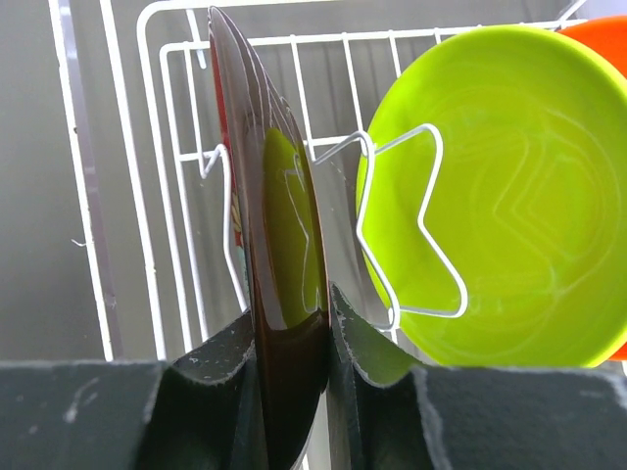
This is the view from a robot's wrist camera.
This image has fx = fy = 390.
> What is the depth value of the surface at 191,283?
217 millimeters.
> Work out how far the surface at 398,400 is from the surface at 162,214.
203 millimeters.
> Which object has the greater depth, the surface at 156,136 or the surface at 398,400?
The surface at 156,136.
> Quick one: depth of the surface at 75,94?
211 millimeters.
> What's the length of the vector from the surface at 75,94 to the surface at 156,136?
49 millimeters.
> Say whether the surface at 162,214 is located less than 90 millimeters from the camera that shot this.
No.
> Distance of the surface at 366,351 from the lens?
83 millimeters.
